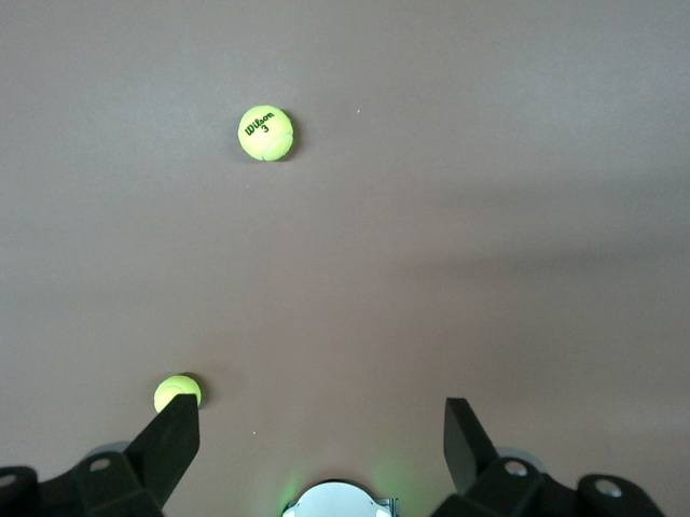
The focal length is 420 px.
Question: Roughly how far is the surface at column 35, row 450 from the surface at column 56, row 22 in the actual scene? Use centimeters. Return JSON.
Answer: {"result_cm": 67.1}

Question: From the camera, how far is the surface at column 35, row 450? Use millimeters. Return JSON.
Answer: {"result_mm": 705}

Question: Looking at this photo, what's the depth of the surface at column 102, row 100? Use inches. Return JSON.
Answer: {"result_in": 22.0}

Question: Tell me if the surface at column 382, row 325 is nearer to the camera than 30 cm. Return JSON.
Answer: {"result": false}

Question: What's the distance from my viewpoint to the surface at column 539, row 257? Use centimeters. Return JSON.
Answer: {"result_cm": 60.3}

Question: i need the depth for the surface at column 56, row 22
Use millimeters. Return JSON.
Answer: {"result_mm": 536}

